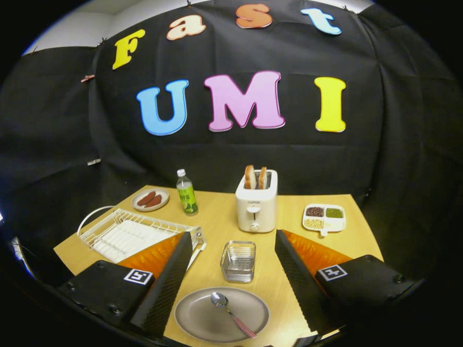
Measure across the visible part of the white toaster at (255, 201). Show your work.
Physical size: about 11.6 cm
Edge pixels: (236, 201), (276, 201)
Size in the image = 276 - 236 = 40 px
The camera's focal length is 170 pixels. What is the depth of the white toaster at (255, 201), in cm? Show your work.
Distance from the camera = focal length * physical size / size in the image = 170 * 11.6 / 40 = 49.3 cm
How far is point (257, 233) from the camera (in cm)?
52.8
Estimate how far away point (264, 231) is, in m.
0.51
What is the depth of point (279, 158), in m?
0.79
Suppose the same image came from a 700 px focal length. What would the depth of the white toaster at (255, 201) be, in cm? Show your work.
Distance from the camera = focal length * physical size / size in the image = 700 * 11.6 / 40 = 203.0 cm
